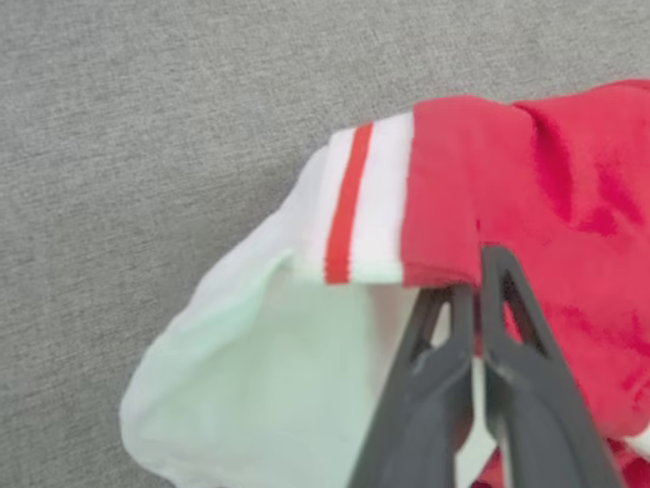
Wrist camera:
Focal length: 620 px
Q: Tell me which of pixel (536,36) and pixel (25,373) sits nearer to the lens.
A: Pixel (25,373).
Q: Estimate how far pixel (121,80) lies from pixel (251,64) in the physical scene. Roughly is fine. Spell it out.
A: Two inches.
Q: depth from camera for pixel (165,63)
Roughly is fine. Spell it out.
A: Ten inches.
